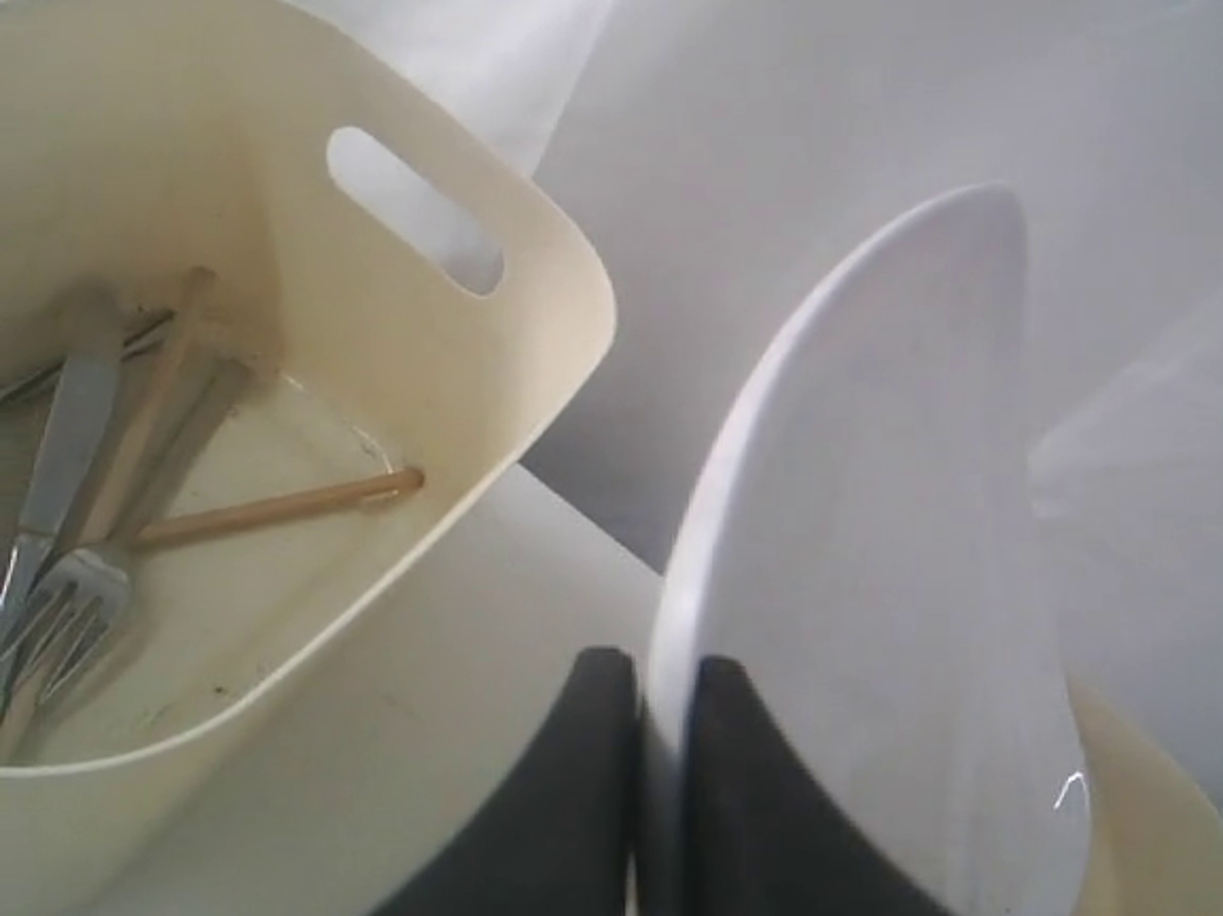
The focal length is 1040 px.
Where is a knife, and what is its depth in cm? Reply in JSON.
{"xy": [62, 454], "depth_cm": 37.5}
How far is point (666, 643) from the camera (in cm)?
10.8
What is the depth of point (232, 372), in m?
0.434
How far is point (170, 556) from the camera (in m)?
0.374
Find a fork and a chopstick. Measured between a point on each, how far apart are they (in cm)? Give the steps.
Fork: pixel (75, 605), depth ≈ 34.7 cm
Chopstick: pixel (278, 503), depth ≈ 40.5 cm
Difference across the image ≈ 5.4 cm
Depth difference = 40.5 - 34.7 = 5.8 cm
Total distance = sqrt(difference across the image^2 + depth difference^2) = sqrt(5.4^2 + 5.8^2) = 7.9 cm
